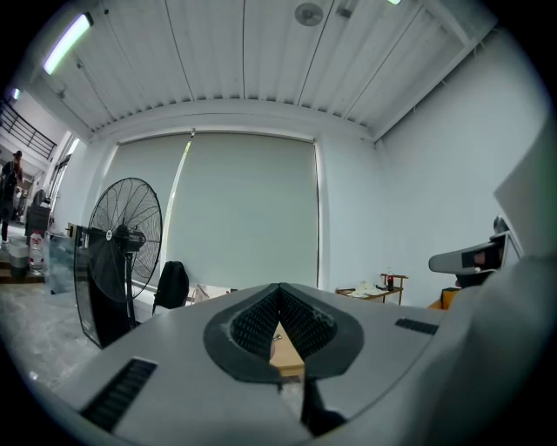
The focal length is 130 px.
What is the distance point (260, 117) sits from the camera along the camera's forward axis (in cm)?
145.8

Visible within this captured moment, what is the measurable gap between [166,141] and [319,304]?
8.004 ft

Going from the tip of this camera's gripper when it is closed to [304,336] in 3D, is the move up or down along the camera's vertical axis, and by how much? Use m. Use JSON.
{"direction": "down", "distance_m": 0.024}

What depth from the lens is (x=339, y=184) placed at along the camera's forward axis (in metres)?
1.389

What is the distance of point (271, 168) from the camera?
1528 millimetres

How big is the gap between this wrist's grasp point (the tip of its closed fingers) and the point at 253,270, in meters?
1.276

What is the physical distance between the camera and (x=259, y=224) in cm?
138.0

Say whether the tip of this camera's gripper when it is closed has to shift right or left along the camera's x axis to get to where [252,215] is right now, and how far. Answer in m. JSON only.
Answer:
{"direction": "left", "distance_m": 0.259}

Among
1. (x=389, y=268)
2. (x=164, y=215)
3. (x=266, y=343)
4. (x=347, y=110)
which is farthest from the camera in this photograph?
(x=347, y=110)

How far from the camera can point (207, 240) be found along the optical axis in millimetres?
1278

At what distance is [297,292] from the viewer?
3.49 inches

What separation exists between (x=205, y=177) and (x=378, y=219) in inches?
83.70

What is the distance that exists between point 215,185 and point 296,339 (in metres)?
1.579

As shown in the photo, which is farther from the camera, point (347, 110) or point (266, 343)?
point (347, 110)

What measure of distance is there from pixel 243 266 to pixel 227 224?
471 mm

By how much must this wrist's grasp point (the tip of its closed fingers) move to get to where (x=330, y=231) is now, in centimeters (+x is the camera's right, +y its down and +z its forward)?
(52.7, 4.4, 114.3)

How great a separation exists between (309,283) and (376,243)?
902 mm

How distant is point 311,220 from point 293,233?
0.259m

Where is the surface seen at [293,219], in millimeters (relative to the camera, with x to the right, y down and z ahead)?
(191, -27, 1444)

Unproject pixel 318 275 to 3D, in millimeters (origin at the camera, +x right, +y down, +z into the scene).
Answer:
(469, 599, 1356)

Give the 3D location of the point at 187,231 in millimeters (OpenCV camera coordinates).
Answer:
(-958, 106, 1267)

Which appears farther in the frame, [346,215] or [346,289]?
[346,215]

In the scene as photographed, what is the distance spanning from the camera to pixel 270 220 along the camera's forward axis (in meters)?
1.403

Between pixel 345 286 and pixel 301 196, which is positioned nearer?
pixel 345 286

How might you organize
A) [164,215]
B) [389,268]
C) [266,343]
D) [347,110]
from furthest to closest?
[347,110] → [164,215] → [389,268] → [266,343]

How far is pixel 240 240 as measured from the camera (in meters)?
1.322

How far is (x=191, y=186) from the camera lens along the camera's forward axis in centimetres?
135.6
